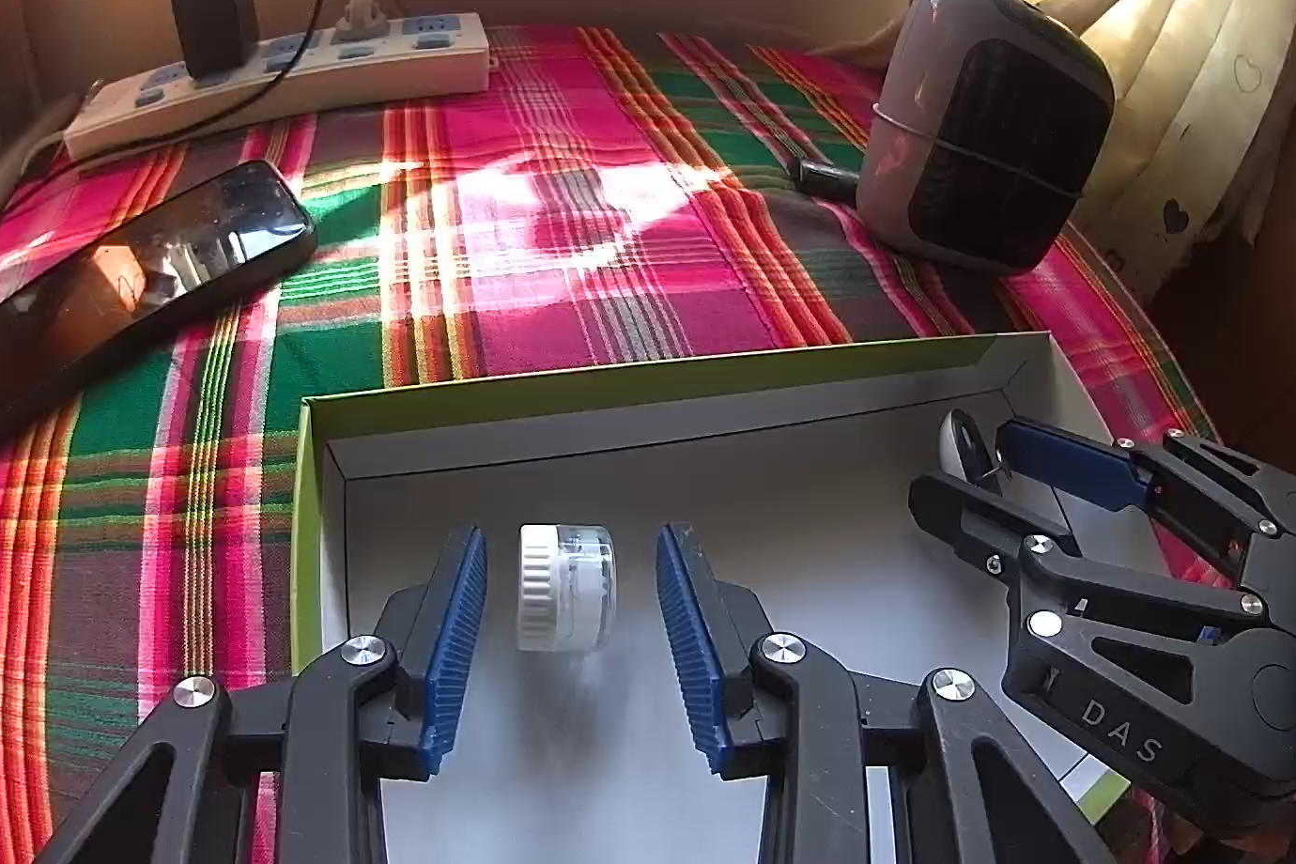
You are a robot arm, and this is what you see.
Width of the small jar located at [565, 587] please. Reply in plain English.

Just about 19mm.

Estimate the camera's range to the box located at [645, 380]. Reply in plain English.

Depth: 134mm.

